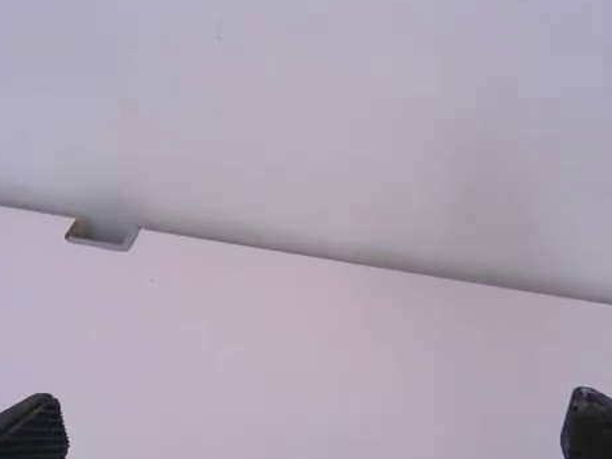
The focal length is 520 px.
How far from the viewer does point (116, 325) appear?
0.425 metres

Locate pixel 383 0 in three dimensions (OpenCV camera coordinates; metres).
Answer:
(0.051, -0.151, 0.339)

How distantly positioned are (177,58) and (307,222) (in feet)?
0.611

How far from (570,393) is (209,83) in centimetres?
37.7

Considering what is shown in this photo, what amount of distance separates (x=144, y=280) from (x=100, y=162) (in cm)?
11.9

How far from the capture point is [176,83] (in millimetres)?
410

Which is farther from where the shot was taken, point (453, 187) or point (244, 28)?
point (453, 187)

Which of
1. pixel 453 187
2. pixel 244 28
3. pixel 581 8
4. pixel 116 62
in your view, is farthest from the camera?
pixel 453 187

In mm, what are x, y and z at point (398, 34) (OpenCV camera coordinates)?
(64, -133, 353)

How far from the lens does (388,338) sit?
0.435 meters

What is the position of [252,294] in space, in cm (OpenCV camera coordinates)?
(-4.7, 5.7, 45.7)

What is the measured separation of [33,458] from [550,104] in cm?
38.4

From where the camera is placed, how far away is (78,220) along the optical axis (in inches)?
20.28

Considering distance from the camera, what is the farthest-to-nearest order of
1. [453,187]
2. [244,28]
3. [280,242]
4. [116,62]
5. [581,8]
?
[280,242], [453,187], [116,62], [244,28], [581,8]

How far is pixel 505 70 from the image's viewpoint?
35.9 centimetres

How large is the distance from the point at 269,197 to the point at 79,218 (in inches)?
8.34

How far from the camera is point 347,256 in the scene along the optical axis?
20.32 inches

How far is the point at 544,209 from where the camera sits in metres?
0.436

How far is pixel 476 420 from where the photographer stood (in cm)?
38.8

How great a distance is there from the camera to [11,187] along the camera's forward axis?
526 mm

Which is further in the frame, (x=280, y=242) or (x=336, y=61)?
(x=280, y=242)

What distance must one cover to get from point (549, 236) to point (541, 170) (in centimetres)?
7.6

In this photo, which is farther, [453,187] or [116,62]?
[453,187]
